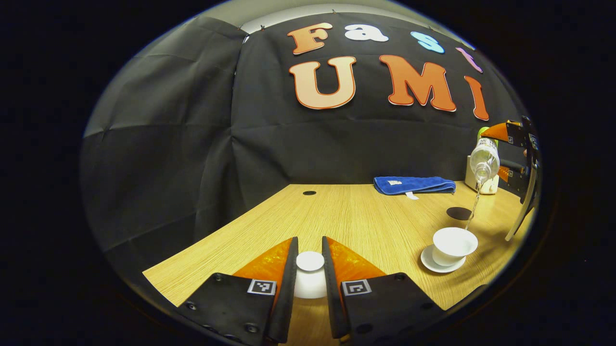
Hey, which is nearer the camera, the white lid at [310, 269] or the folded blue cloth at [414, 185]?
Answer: That would be the white lid.
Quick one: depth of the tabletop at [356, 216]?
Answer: Maybe 40.2 cm.
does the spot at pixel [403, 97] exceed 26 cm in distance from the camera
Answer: yes
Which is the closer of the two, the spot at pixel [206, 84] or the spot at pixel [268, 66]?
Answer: The spot at pixel [206, 84].
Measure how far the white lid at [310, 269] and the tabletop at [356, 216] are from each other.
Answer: Estimated: 34.0 cm.
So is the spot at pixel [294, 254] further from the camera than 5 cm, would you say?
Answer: yes
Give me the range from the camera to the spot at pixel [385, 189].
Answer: Close to 57.7 cm.
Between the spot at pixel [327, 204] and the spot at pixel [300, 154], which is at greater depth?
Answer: The spot at pixel [300, 154] is deeper.
